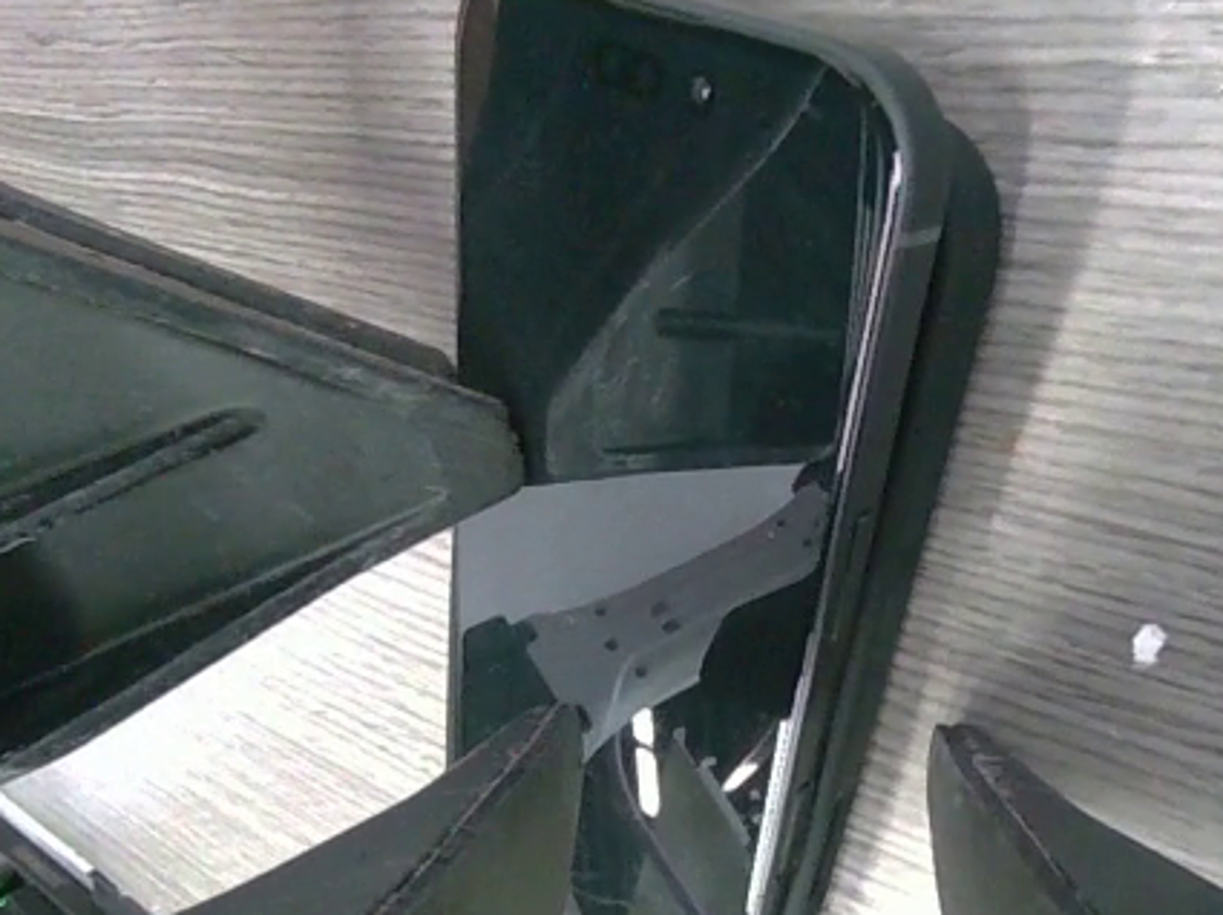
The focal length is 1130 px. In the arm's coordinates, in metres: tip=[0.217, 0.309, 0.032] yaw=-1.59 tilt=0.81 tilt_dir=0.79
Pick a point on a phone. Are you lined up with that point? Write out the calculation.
Phone: pixel (729, 228)
Going straight down, the gripper lands at: (748, 753)
Error right in the image: about 0.002 m
Error up in the image: about 0.066 m
Image right, in the arm's axes = (cos(yaw), sin(yaw)) = (cos(-1.59), sin(-1.59)) = (-0.019, -1.000)
Image up, in the arm's axes = (-sin(yaw), cos(yaw)) = (1.000, -0.019)
Move = error right * image right + error up * image up = 0.002 * (-0.019, -1.000) + 0.066 * (1.000, -0.019) = (0.066, -0.003) m
Goal = tip + move = (0.217, 0.309) + (0.066, -0.003) = (0.283, 0.306) m
Distance to move = sqrt(0.066^2 + (-0.003)^2) = 0.066 m
Lined up (within 0.02 m)? 0.066 >= 0.02, so no
